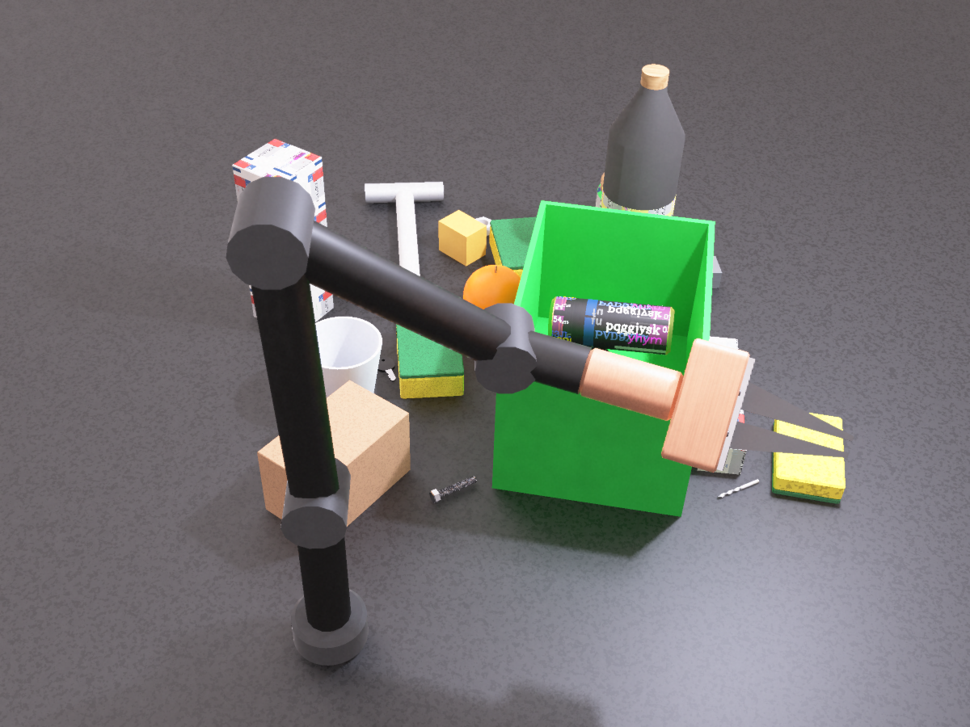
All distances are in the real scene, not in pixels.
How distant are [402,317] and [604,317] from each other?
42.4cm

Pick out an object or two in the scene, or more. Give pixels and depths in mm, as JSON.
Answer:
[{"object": "hammer", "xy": [406, 212], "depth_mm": 1533}]

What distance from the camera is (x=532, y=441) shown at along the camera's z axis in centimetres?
113.5

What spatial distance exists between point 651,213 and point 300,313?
2.145 feet

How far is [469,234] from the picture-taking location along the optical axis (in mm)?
1461

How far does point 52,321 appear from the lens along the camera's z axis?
4.526 ft

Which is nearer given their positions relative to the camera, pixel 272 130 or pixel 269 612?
pixel 269 612

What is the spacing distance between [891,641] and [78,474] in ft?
2.748

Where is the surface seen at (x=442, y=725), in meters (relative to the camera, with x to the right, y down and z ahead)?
(-0.037, 0.316, 0.980)

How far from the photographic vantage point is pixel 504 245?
1.463 m

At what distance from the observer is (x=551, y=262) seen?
1.347 m

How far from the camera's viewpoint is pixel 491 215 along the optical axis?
1.579m

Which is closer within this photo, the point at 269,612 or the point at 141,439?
the point at 269,612

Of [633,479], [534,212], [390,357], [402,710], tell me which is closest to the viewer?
[402,710]

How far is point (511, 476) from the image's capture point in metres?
1.174

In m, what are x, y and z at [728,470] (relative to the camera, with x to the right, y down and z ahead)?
(0.263, 0.116, 1.212)

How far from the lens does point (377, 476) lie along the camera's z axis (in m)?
1.152

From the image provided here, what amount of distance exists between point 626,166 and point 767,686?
592 mm
